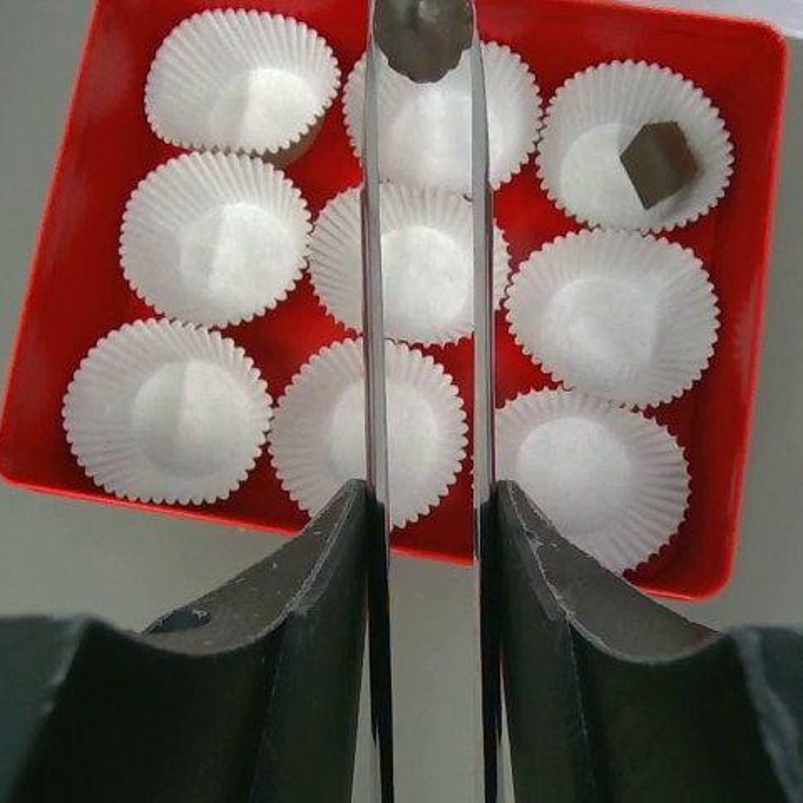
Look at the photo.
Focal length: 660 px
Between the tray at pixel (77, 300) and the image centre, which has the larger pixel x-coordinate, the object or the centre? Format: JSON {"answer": "the centre"}
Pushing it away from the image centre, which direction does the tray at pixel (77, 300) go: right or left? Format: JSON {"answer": "left"}
